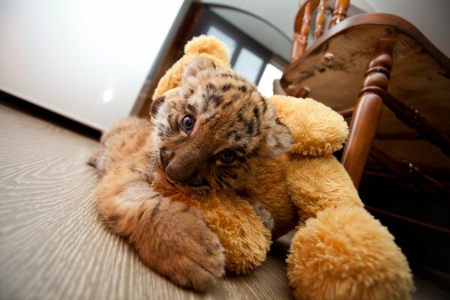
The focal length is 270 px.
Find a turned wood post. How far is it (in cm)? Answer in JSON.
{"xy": [367, 111], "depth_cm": 47.5}
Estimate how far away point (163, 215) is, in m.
0.308
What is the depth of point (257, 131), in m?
0.400
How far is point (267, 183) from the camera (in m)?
0.446
